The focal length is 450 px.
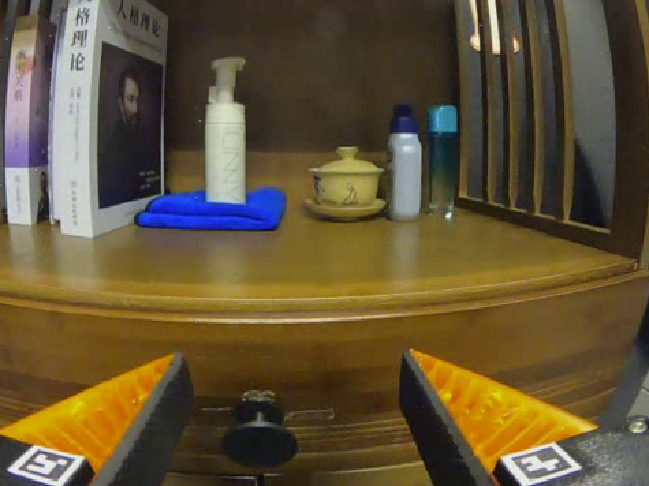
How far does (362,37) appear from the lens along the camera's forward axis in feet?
1.769

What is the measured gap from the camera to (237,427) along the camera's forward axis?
0.202 meters

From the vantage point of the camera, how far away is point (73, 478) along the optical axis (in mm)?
69

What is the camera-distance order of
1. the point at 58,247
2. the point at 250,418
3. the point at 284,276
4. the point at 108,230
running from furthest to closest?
the point at 108,230 → the point at 58,247 → the point at 284,276 → the point at 250,418

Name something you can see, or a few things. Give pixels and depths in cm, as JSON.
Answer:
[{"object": "lidded tea bowl", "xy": [346, 184], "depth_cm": 45.8}, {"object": "white pump bottle", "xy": [226, 139], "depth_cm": 44.5}, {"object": "countertop stand books", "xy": [104, 105], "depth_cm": 34.3}, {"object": "blue cloth", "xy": [215, 210], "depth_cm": 41.5}, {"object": "dark round knob", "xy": [257, 436], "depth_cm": 20.2}]

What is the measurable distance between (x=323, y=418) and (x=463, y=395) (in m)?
0.143

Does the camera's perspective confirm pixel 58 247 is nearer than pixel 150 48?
Yes

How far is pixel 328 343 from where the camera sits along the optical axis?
0.767 ft

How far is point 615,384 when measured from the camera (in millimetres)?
280

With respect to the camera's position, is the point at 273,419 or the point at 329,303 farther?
the point at 329,303

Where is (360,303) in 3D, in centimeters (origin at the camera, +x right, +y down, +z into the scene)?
(1.9, 3.8, 24.3)

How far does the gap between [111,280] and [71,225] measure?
139 mm

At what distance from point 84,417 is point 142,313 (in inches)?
4.82

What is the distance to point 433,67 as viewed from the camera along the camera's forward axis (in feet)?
1.849

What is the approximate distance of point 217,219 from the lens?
0.409m

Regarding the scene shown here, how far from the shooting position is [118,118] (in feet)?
1.218

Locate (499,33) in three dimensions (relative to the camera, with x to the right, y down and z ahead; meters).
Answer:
(0.200, -0.256, 0.417)

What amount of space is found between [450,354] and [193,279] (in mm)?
160
